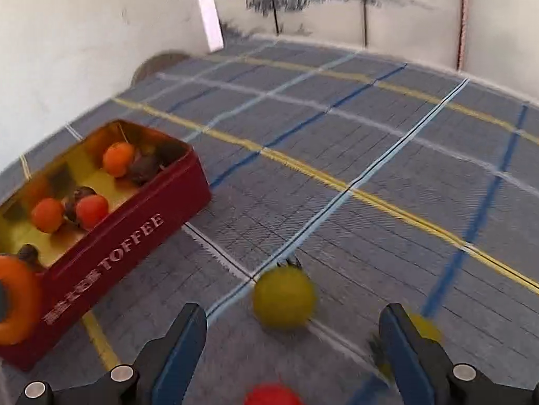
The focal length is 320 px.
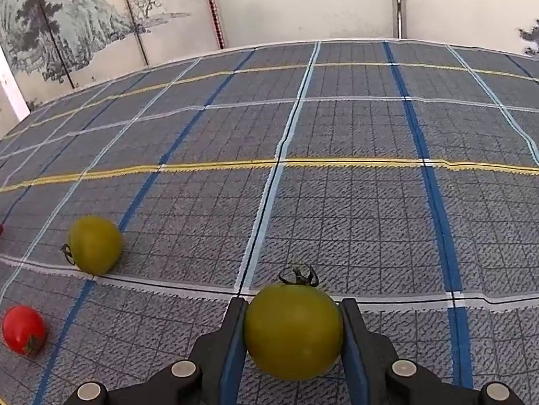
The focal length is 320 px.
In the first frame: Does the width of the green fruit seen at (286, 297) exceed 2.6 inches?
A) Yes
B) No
B)
